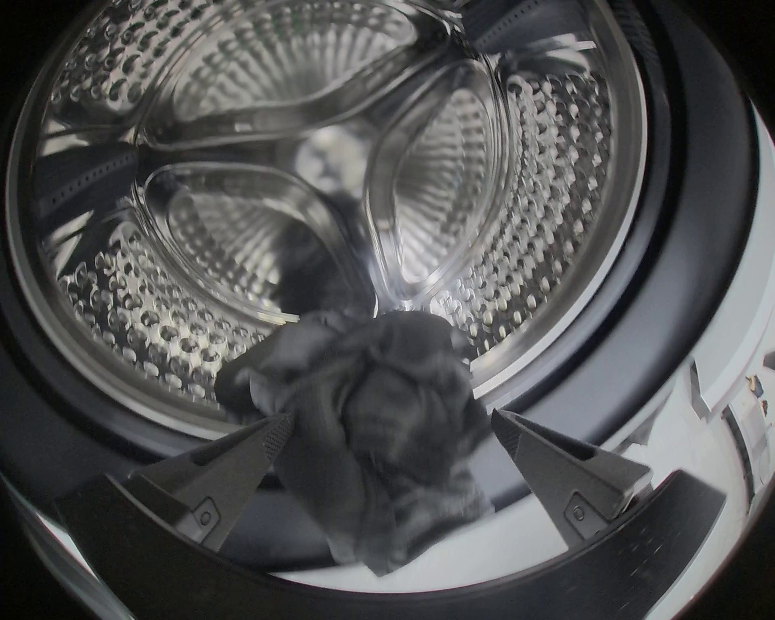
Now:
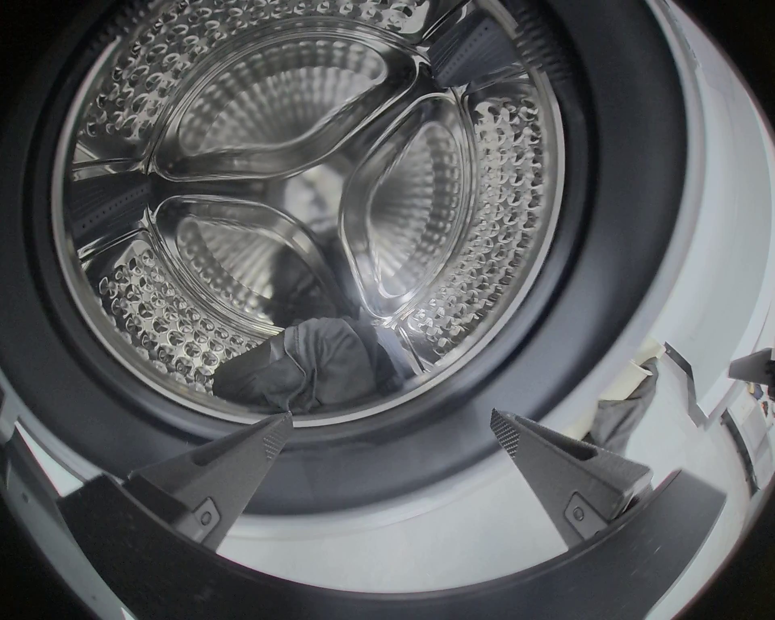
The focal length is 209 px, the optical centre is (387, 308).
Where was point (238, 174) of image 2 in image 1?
[241, 135]
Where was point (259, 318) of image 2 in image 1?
[264, 306]
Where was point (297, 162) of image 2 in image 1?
[312, 121]
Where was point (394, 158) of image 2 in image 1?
[423, 126]
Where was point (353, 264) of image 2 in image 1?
[377, 243]
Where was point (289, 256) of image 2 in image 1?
[299, 234]
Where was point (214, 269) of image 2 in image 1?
[212, 252]
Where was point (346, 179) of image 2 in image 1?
[372, 145]
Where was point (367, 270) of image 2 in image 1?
[389, 250]
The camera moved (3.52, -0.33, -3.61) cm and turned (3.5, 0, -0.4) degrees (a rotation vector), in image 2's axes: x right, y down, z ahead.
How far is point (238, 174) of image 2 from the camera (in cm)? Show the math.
Match in image 1: (241, 135)
Lens distortion: too large to triangulate
Depth by eye ≈ 20.5 cm
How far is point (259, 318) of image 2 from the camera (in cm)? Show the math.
Match in image 1: (264, 306)
Lens distortion: too large to triangulate
Depth by eye ≈ 32.7 cm
